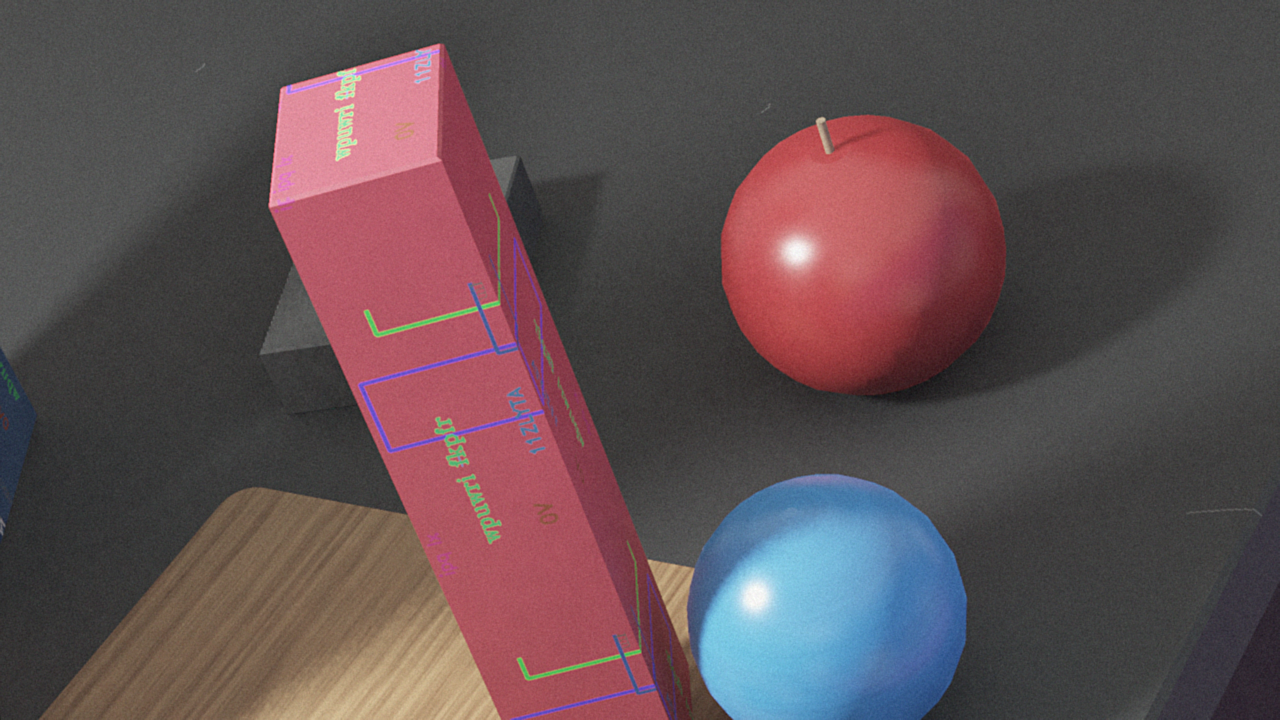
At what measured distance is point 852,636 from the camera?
0.70 meters

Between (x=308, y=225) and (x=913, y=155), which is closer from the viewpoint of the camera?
(x=308, y=225)

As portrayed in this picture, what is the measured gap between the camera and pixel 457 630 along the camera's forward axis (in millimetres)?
823

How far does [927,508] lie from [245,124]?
354 millimetres

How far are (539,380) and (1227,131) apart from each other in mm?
299

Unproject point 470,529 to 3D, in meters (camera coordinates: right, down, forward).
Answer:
(-0.038, 0.038, 0.695)

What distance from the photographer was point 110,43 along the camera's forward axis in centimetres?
114.0

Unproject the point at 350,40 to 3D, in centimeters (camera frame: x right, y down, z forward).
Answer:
(-10.2, -11.3, 109.0)

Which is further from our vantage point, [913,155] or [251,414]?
[251,414]

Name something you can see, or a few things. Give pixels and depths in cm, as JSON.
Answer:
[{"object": "ball", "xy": [826, 605], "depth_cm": 70.3}]

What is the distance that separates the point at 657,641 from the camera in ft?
2.45

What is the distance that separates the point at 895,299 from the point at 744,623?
130 millimetres

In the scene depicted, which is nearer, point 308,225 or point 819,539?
point 308,225

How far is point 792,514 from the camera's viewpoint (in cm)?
71.6

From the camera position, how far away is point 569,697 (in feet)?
2.39

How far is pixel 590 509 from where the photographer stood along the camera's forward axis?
0.70m

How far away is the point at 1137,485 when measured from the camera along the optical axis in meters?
0.79

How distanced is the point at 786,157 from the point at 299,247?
8.43 inches
